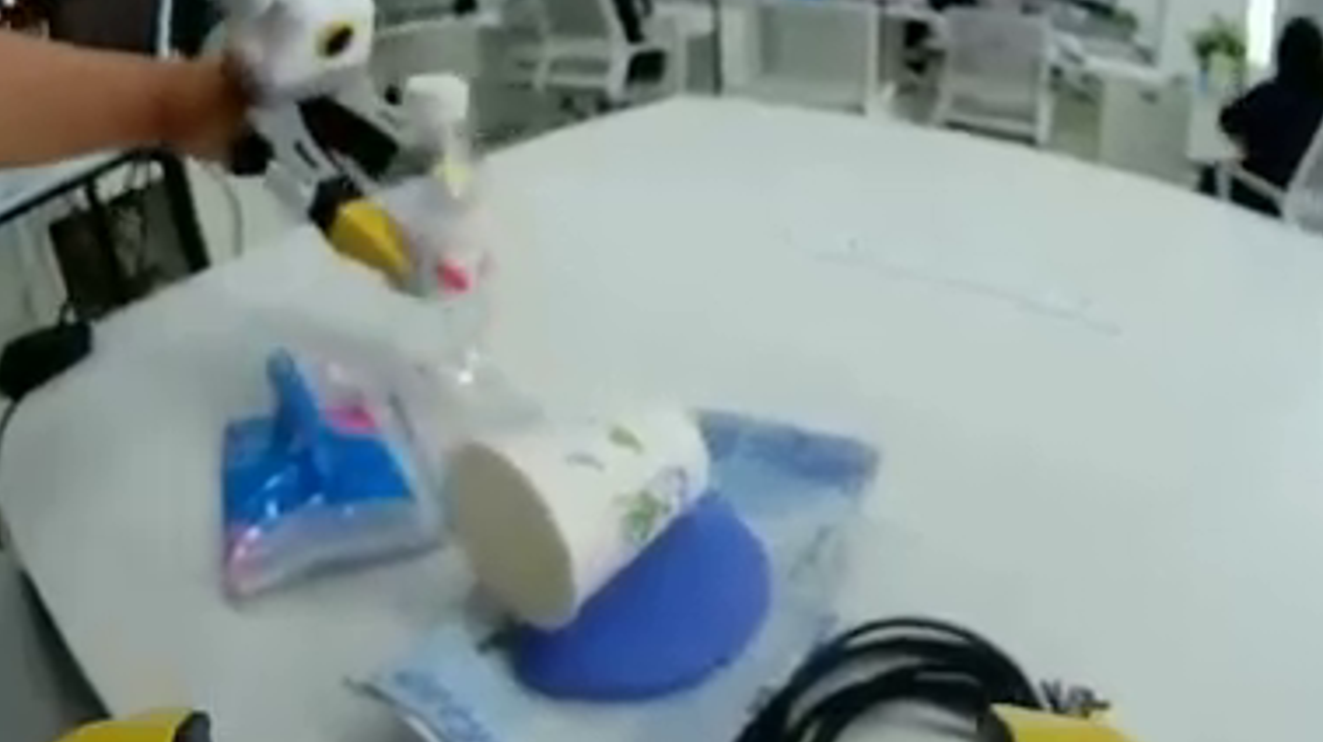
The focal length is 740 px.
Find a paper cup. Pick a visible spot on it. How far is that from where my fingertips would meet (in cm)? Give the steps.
Where the fingertips would meet: pixel (647, 702), depth ≈ 12.8 cm
Paper cup: pixel (551, 502), depth ≈ 23.2 cm
Ahead = object depth − fingertip depth = 23.2 − 12.8 = 10.4 cm
Right of the fingertips ≈ -2.2 cm
Down from the fingertips ≈ -2.3 cm
Distance = √(ahead² + right² + down²) = √(10.4² + (-2.2)² + (-2.3)²) = 10.9 cm
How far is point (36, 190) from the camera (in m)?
0.542
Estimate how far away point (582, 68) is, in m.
2.953
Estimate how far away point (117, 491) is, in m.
0.361
